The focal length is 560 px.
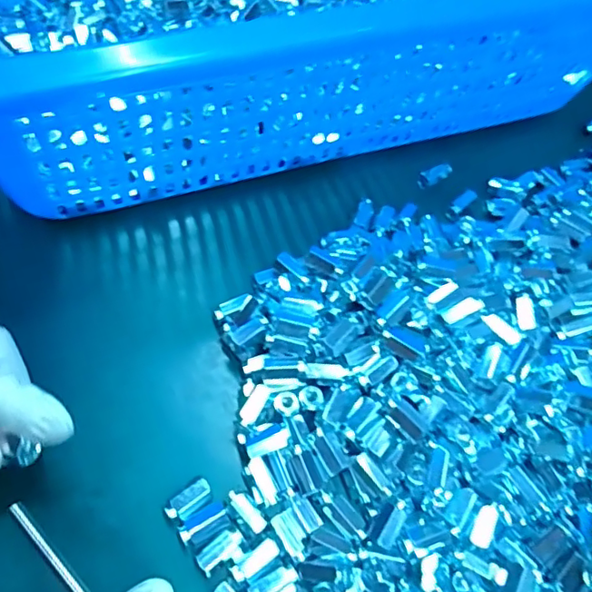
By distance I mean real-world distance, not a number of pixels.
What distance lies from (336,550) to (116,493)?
0.10 meters

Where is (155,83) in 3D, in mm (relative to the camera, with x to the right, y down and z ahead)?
(-51, -78, 203)

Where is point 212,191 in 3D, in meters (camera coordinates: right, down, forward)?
(-0.051, -0.063, 0.336)

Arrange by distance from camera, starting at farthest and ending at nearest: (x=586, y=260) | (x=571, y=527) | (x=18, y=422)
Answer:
(x=586, y=260), (x=571, y=527), (x=18, y=422)

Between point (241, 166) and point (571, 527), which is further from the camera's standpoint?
point (241, 166)

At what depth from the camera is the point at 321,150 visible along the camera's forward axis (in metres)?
0.33

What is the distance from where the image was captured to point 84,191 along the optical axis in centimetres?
28.5

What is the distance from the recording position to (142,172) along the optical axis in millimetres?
288

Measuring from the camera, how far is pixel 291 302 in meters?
0.29

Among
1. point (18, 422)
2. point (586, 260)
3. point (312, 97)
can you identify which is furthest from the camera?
point (586, 260)

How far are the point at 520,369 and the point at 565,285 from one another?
6.3 centimetres

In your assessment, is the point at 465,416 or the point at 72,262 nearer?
the point at 465,416

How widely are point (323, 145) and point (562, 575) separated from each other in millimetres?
247

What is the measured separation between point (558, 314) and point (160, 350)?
239 millimetres

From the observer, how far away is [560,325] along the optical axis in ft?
0.96

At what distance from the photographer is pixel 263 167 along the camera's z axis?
13.04 inches

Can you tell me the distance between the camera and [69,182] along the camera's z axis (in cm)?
27.2

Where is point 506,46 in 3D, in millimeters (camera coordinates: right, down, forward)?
(158, -187, 418)

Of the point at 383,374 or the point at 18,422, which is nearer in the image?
the point at 18,422

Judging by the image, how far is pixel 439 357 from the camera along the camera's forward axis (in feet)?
0.92

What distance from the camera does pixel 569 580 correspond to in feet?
0.79

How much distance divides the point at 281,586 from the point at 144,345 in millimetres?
176

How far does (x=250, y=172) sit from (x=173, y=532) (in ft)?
0.65
